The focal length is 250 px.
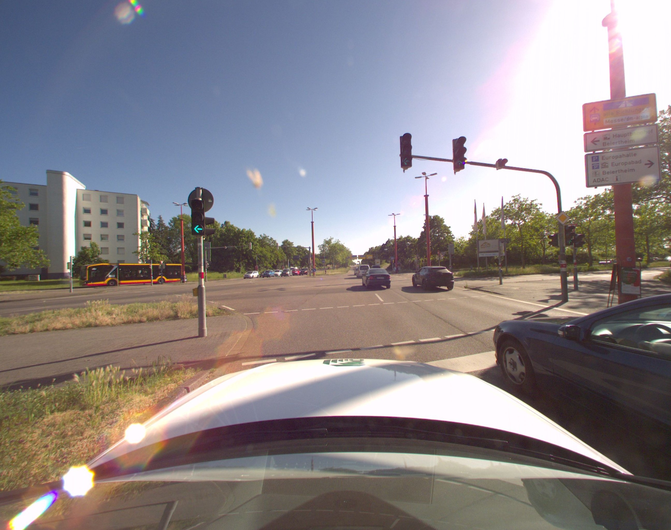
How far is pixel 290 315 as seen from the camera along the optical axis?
8.46m

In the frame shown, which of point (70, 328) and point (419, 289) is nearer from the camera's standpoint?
point (70, 328)

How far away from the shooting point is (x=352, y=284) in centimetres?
2256

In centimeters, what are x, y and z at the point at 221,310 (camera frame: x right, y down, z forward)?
(-428, 168, 902)

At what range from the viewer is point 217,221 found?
79.5 metres

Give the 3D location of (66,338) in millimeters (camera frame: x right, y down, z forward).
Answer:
(-6733, 1820, 6180)

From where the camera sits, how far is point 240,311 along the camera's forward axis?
31.2 feet

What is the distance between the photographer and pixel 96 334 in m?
6.42

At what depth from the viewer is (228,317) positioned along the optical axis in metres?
8.15

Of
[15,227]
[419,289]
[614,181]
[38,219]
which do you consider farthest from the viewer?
[38,219]

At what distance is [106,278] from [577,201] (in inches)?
2817

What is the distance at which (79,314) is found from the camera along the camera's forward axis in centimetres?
871

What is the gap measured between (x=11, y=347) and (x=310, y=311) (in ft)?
23.3

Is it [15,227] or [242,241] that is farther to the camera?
[242,241]

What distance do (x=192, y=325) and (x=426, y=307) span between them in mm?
7763

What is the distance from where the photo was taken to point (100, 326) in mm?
7505

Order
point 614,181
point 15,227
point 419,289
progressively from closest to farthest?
point 614,181 < point 419,289 < point 15,227

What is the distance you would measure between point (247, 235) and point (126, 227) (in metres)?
25.4

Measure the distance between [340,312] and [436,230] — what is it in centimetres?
5976

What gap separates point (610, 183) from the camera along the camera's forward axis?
8573 mm

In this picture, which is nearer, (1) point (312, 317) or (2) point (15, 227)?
(1) point (312, 317)

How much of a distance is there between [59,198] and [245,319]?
65663mm

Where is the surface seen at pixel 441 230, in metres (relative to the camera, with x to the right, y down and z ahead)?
(24.93, -7.98, 61.80)
